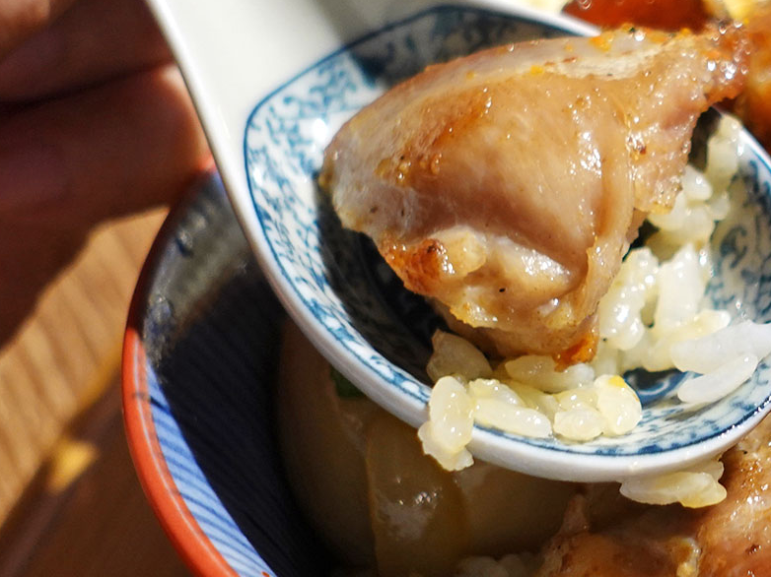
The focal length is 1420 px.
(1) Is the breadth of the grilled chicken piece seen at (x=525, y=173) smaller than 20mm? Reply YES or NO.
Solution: NO
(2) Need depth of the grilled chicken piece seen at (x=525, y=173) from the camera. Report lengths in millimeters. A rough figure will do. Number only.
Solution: 136
